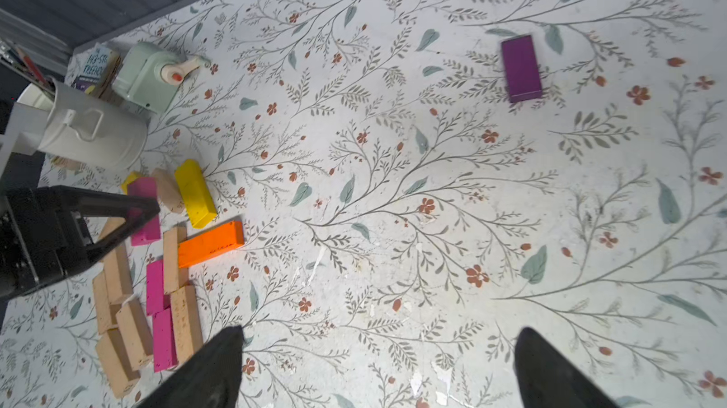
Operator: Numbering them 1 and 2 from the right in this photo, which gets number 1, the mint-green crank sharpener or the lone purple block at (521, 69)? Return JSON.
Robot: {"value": "the lone purple block"}
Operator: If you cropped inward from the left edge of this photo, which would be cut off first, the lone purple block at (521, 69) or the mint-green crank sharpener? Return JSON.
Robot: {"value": "the mint-green crank sharpener"}
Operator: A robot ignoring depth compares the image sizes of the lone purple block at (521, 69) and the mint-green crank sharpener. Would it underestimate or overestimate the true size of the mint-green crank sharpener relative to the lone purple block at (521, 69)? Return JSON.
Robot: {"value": "underestimate"}
